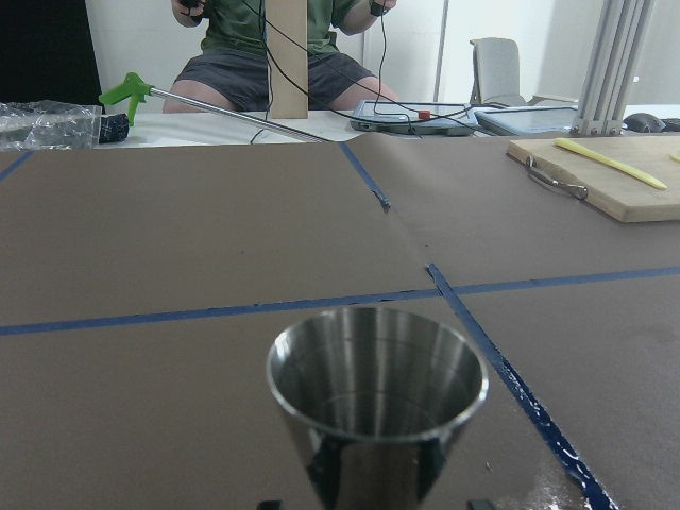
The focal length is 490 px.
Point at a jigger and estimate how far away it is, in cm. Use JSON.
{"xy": [376, 387], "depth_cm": 18.8}
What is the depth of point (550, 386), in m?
0.272
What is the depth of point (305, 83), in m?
1.228
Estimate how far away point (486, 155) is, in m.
0.652
